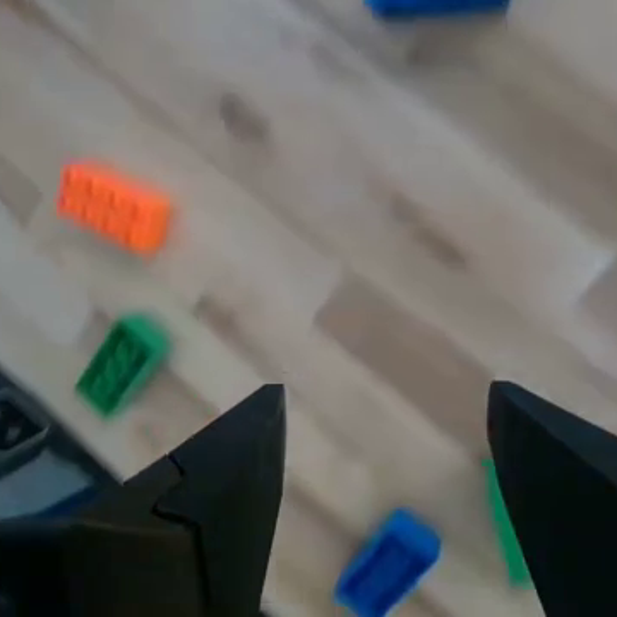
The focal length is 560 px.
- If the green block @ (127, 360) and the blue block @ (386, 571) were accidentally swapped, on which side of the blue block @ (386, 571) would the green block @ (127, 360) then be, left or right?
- right
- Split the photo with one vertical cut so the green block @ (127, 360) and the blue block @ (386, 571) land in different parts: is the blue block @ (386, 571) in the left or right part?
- right
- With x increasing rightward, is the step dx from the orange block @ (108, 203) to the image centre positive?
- yes
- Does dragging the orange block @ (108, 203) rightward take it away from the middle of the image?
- no
